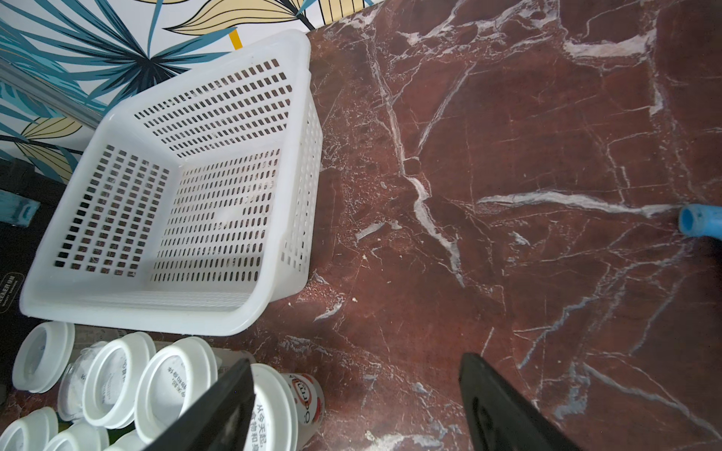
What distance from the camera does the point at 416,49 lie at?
1.068 feet

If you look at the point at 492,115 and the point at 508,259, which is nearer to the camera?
the point at 508,259

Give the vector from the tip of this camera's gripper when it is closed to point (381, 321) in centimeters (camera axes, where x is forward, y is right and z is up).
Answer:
(13.7, 2.4, -3.5)

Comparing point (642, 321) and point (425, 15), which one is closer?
point (642, 321)

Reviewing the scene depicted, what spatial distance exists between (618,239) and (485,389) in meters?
0.196

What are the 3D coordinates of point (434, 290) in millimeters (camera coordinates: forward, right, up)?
(224, 71, -57)

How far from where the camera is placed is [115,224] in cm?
35.1

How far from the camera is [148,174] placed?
0.390 metres

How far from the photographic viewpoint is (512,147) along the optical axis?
0.240 meters

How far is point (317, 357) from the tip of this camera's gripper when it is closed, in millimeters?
167

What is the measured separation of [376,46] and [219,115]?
0.763 ft

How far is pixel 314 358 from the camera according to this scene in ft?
0.801

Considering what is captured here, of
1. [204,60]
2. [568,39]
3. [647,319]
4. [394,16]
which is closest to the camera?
[647,319]

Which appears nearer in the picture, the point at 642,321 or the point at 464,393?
the point at 464,393

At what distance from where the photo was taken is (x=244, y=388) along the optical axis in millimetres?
88

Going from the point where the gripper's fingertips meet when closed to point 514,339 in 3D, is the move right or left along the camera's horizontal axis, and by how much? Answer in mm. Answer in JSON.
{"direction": "right", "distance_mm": 120}

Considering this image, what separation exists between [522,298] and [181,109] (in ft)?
1.430

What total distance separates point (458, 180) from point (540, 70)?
0.134 metres

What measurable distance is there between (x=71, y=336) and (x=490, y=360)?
1.451 ft

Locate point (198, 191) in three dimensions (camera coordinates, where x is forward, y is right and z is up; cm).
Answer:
(38.6, -23.7, 4.2)

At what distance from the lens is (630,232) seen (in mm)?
187

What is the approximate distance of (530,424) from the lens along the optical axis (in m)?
0.061

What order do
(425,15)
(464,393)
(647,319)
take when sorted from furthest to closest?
(425,15) > (647,319) > (464,393)

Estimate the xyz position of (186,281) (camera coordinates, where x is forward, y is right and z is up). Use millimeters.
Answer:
(333, -220, -74)

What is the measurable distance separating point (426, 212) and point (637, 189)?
0.157 metres

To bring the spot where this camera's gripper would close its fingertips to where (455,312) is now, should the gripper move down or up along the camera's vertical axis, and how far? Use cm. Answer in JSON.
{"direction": "down", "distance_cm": 2.0}

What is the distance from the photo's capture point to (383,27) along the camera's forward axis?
362mm
